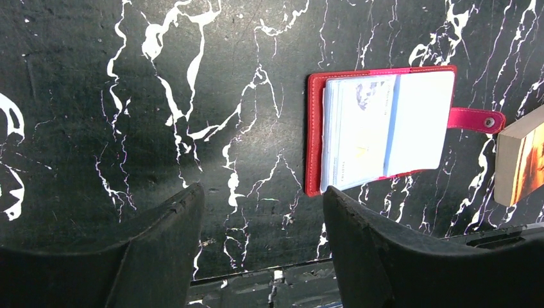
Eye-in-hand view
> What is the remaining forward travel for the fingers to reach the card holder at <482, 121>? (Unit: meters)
Approximately 0.114 metres.
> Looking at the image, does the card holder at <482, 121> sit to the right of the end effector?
Yes
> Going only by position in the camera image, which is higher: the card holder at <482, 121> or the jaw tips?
The card holder at <482, 121>.
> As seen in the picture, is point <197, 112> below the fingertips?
No.
